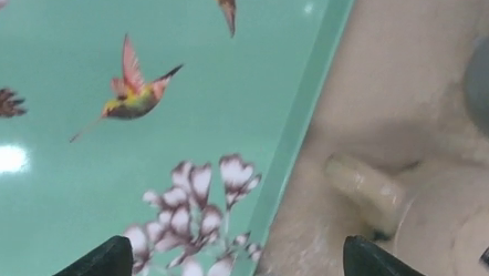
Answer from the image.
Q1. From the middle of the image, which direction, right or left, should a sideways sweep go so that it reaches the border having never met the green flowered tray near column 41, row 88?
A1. Right

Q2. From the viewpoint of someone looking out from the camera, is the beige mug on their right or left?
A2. Right

